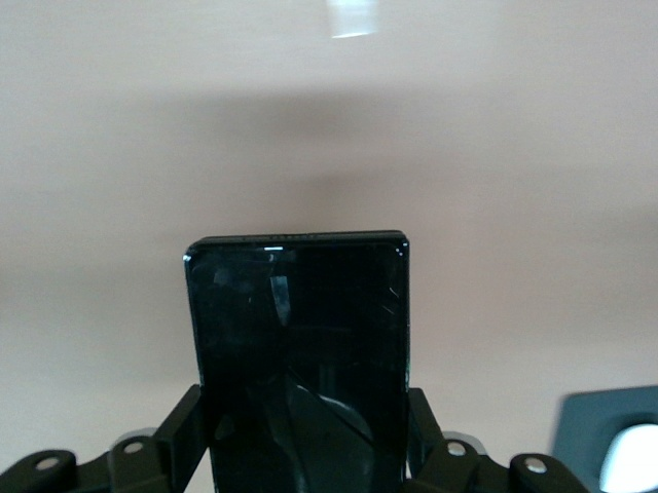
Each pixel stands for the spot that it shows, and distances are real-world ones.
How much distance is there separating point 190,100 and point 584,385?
442 mm

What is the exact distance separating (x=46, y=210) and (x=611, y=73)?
410mm

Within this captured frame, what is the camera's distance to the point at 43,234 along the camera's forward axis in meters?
0.301

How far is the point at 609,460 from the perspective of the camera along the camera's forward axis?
17.63 inches

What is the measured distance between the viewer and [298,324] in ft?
0.412

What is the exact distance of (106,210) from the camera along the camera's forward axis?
29.4 cm

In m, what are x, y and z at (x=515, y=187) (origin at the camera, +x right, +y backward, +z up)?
(0.139, -0.301, 0.048)

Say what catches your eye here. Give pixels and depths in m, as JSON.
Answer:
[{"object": "white mouse", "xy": [632, 460], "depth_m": 0.436}]

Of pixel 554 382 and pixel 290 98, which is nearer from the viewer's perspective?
pixel 290 98

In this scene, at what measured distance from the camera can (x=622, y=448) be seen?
43.4 cm

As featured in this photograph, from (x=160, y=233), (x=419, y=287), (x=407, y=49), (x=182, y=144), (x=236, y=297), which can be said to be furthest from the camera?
(x=419, y=287)

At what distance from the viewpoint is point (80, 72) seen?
25.3 cm

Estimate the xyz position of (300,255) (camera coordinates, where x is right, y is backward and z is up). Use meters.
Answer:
(-0.009, -0.120, -0.001)

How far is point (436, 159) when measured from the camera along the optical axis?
0.947ft

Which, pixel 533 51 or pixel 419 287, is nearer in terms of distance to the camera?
pixel 533 51

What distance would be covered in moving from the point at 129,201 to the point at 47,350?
17.1 centimetres

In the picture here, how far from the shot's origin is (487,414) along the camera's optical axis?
410 millimetres

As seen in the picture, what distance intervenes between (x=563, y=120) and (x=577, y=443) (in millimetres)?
360
